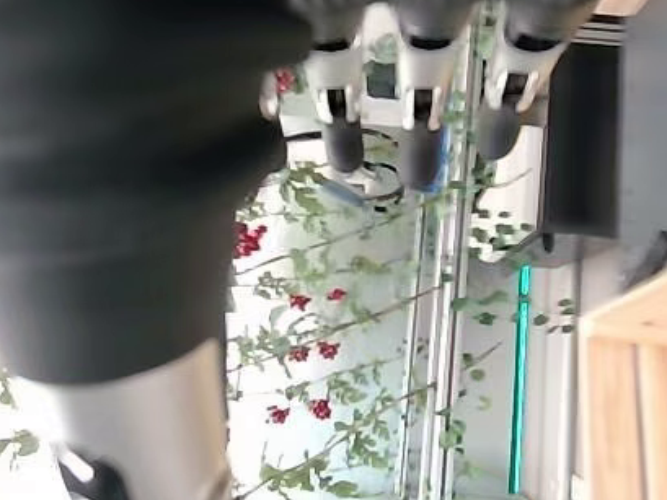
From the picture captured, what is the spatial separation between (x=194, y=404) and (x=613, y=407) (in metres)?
0.455

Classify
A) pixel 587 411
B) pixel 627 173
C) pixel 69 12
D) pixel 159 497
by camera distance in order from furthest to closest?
pixel 627 173 → pixel 587 411 → pixel 159 497 → pixel 69 12

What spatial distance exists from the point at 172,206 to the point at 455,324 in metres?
0.801

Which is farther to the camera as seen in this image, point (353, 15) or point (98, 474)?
point (353, 15)

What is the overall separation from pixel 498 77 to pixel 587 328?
1.202 ft

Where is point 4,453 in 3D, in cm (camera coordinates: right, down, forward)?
(-52.4, 32.6, 82.0)

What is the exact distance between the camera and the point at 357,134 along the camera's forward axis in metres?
0.177

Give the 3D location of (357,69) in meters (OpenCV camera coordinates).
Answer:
(0.007, -0.052, 0.152)

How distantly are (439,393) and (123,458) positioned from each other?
788mm

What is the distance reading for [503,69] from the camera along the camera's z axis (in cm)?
13.8

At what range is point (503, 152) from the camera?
175 millimetres

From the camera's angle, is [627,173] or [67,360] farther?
[627,173]

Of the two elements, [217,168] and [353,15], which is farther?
[353,15]

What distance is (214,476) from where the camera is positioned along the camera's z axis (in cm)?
7.1

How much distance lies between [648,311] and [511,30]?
1.188ft

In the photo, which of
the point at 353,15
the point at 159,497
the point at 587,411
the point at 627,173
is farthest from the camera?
the point at 627,173

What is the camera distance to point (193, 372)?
64 mm

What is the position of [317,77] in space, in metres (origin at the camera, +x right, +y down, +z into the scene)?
(-0.005, -0.049, 0.151)

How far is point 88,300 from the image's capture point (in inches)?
2.18

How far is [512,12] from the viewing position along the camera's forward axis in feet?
0.365

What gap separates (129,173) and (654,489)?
1.593 feet

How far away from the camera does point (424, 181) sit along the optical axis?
18.8 centimetres

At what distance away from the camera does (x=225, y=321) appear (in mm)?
70
